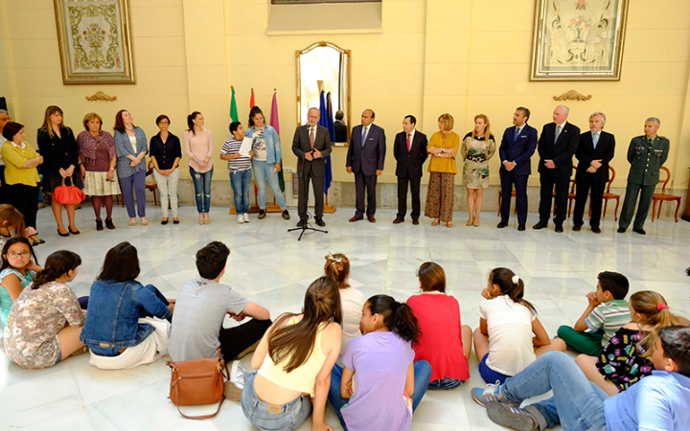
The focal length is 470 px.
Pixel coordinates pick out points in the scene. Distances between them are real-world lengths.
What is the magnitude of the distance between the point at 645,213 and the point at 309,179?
4.66 meters

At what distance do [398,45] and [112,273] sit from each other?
6.21 m

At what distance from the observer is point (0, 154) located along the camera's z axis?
5.69 m

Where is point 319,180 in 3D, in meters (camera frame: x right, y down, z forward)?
(-0.37, -0.51, 6.76)

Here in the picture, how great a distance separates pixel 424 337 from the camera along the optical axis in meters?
2.57

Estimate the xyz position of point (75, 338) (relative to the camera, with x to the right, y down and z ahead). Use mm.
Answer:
(-1683, 768, 2920)

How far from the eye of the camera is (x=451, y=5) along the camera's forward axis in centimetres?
725

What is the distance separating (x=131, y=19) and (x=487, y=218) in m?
6.77

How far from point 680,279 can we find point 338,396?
13.2 feet

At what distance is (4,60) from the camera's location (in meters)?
8.20

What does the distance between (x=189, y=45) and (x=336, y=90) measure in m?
2.58

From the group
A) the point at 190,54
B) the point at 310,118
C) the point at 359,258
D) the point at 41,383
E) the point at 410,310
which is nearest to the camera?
the point at 410,310

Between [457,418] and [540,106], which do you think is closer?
[457,418]

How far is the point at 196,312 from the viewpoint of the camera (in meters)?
2.62

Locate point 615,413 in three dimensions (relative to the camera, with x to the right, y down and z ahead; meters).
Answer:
(1.06, 0.78, 1.84)

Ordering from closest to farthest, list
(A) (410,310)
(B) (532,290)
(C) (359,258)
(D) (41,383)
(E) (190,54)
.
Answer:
(A) (410,310) < (D) (41,383) < (B) (532,290) < (C) (359,258) < (E) (190,54)

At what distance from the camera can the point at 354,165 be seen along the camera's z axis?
23.6 feet

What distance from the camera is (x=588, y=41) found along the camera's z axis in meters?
7.20

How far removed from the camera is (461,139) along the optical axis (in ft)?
25.1

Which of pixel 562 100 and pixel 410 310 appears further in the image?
pixel 562 100

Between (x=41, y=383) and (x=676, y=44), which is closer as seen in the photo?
(x=41, y=383)

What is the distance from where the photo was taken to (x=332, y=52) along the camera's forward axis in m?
7.75

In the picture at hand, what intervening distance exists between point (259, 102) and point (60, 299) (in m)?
5.79
